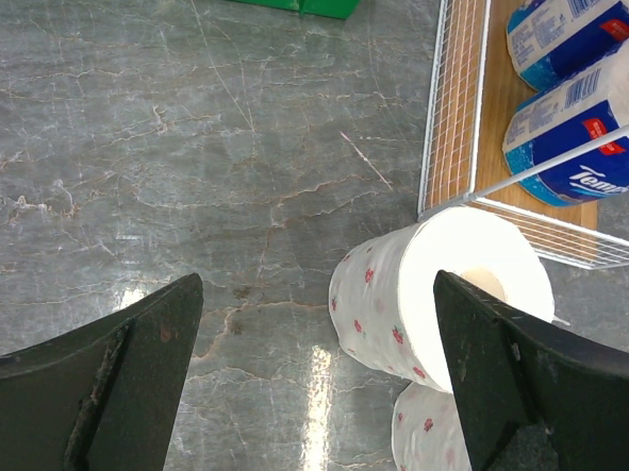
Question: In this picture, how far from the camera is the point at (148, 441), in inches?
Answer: Approximately 4 inches

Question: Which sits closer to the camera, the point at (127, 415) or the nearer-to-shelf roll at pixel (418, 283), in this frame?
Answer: The point at (127, 415)

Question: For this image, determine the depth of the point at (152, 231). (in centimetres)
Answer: Approximately 31 centimetres

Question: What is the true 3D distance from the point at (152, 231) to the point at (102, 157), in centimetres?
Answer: Approximately 6 centimetres

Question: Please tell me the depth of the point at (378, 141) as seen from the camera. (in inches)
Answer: Approximately 15 inches

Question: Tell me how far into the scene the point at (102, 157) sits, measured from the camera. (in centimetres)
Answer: Approximately 30 centimetres

